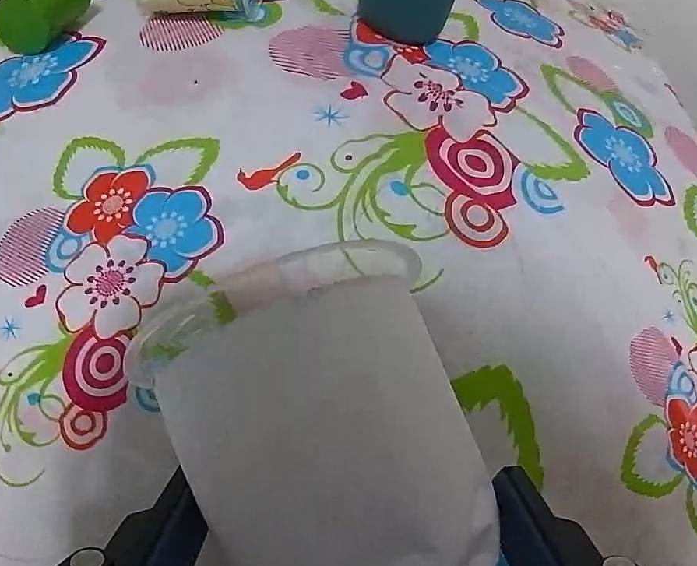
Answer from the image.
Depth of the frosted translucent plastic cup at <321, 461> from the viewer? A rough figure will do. about 8cm
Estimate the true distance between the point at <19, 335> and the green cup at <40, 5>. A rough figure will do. about 20cm
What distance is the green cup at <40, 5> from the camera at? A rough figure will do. about 20cm
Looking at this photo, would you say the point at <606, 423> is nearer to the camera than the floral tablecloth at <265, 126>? yes
